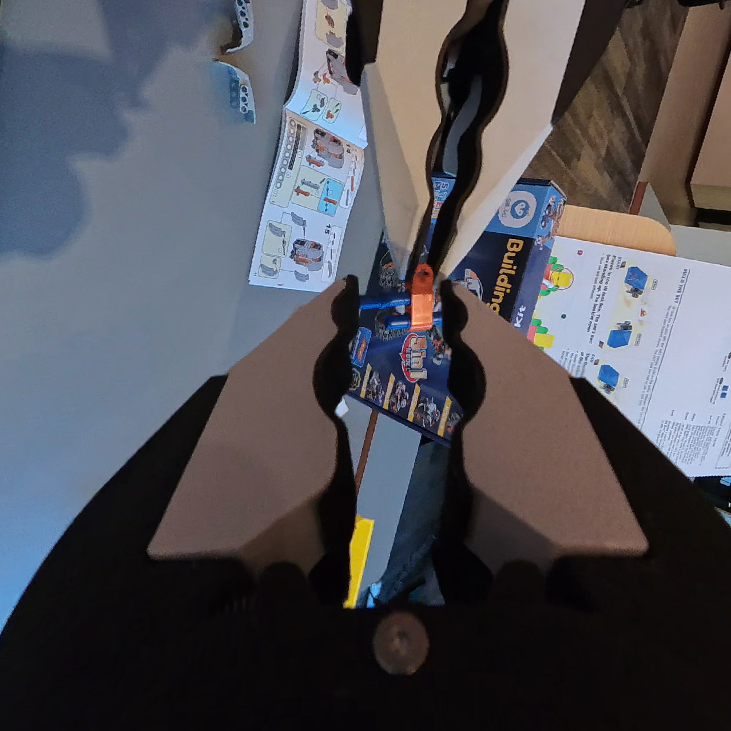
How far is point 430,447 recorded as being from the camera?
251.9cm

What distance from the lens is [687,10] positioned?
3737 mm

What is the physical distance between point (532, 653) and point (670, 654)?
1.6 cm

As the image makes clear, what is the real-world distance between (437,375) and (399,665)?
20.10 inches

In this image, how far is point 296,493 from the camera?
74 millimetres

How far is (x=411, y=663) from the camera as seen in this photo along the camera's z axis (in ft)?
0.18

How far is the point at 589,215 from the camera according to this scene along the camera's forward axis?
0.55 m

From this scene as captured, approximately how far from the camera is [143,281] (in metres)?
0.42

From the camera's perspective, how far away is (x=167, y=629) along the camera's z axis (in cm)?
6.1

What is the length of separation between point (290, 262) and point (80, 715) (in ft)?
1.67

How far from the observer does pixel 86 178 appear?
0.36 metres

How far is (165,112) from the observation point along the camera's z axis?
38.6 cm

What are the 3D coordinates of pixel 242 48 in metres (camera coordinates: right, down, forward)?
(-0.111, -0.293, 0.411)

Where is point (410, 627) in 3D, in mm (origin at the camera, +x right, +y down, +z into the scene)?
(6, 29, 55)

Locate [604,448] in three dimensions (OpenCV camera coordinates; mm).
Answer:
(41, 14, 76)
